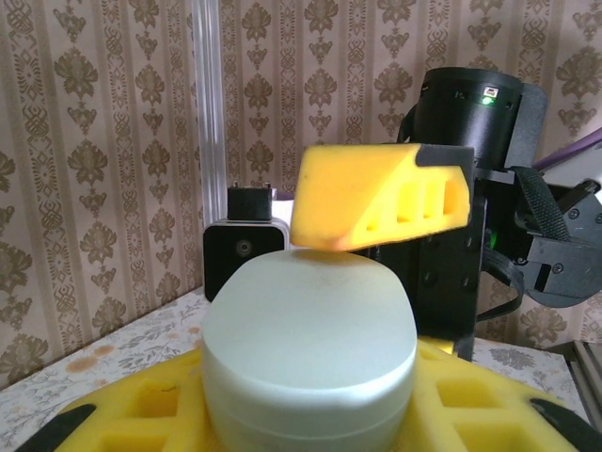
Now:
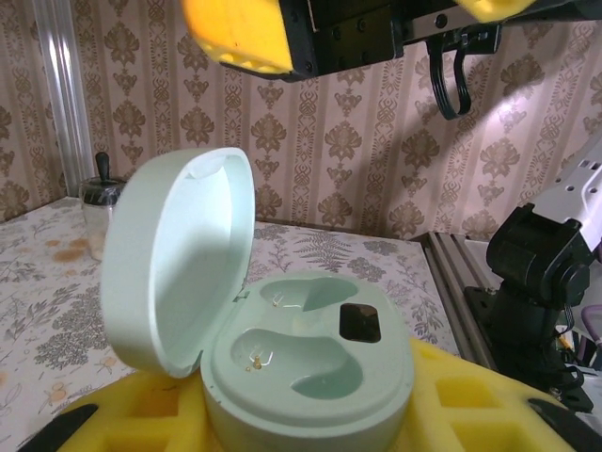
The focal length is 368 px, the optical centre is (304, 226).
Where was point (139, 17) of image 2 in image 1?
[274, 135]
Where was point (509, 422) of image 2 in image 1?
on the gripper
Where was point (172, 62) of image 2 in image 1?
[299, 170]
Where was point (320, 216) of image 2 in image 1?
hidden
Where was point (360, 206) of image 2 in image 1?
[485, 306]
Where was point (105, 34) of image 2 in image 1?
[247, 150]
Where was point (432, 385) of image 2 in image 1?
on the gripper
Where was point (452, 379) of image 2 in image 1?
on the gripper
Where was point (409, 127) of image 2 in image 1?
hidden
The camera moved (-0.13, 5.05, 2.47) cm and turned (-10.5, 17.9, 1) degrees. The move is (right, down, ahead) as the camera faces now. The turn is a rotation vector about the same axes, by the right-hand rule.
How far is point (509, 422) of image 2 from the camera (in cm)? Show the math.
In image 1: it moves with the camera, so can't triangulate
Depth ≈ 5.5 cm
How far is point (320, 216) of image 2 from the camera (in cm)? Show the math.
In image 1: hidden, so can't triangulate
Depth ≈ 73.9 cm
